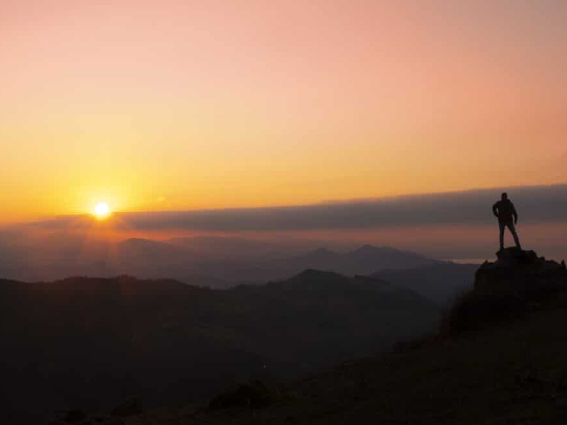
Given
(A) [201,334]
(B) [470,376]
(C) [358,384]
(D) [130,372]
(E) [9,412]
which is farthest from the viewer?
(A) [201,334]

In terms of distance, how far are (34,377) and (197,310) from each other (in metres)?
26.0

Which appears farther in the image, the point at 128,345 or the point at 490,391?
the point at 128,345

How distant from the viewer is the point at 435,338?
1980 cm

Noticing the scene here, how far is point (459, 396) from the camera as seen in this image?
32.5 ft

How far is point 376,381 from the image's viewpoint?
44.3 ft

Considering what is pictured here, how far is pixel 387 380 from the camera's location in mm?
13296

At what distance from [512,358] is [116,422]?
970 centimetres

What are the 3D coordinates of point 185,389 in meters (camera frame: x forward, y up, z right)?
(52.73, -17.32, -9.60)

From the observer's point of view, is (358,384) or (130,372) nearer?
(358,384)

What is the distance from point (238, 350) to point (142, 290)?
19947 millimetres

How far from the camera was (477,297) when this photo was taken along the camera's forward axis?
19.0 m

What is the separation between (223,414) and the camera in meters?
13.1

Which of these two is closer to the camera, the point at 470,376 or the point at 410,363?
the point at 470,376

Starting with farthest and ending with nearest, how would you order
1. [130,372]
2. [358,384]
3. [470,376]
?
1. [130,372]
2. [358,384]
3. [470,376]

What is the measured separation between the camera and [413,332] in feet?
241

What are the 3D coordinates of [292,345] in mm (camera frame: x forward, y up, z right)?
(70529, -17598, 1250)

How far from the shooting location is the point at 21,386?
159 ft

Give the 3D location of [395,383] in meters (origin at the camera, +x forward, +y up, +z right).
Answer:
(12.71, -4.08, 2.66)

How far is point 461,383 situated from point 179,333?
185 feet

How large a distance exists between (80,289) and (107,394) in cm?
2321

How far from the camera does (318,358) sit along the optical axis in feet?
222

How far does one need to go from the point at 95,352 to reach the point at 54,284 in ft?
55.1
